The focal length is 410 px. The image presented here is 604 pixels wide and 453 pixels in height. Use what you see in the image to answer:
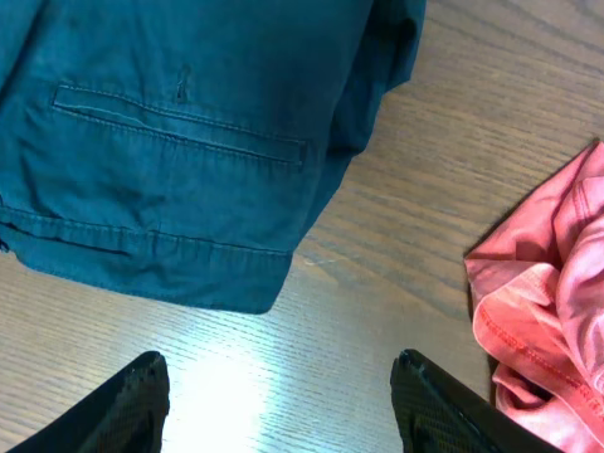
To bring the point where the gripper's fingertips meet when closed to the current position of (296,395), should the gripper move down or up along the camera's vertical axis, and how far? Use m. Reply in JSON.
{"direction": "down", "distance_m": 0.089}

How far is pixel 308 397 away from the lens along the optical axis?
0.295 meters

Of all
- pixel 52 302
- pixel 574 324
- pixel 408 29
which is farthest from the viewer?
pixel 52 302

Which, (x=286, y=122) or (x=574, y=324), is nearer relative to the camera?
(x=286, y=122)

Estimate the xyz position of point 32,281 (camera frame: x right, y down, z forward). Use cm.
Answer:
(-19.7, 4.0, 28.6)

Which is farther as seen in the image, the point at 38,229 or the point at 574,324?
the point at 574,324

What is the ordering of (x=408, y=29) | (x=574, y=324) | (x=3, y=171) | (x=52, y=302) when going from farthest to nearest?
1. (x=52, y=302)
2. (x=574, y=324)
3. (x=408, y=29)
4. (x=3, y=171)

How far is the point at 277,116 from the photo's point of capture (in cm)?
21.3

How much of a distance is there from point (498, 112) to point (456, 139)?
0.035 metres

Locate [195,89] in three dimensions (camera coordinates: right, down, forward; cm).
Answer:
(-5.5, -7.1, 21.0)

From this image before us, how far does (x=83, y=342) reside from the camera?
0.950ft

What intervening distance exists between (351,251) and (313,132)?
4.10 inches

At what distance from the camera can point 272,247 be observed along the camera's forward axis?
22.7 centimetres

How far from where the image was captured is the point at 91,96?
0.683ft

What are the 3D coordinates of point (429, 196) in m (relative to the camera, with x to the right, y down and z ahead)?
(0.090, -0.021, 0.293)

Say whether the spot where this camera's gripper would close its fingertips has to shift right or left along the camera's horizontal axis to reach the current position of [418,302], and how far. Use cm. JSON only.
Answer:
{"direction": "right", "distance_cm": 8.8}

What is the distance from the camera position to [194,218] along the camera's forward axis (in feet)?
0.716

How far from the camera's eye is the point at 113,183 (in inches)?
8.36

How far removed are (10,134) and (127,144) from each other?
0.189 ft

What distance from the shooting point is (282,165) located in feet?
0.709

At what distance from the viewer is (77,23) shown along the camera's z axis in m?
0.205

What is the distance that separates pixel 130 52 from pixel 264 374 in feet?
0.739

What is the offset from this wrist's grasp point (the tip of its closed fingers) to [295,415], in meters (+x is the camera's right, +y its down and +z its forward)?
(0.001, 0.104, 0.200)

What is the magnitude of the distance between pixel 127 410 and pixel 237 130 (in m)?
0.163

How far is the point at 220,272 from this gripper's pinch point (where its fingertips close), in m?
0.137

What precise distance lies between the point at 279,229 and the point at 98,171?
0.101 m

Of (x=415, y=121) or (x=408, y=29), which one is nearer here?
(x=408, y=29)
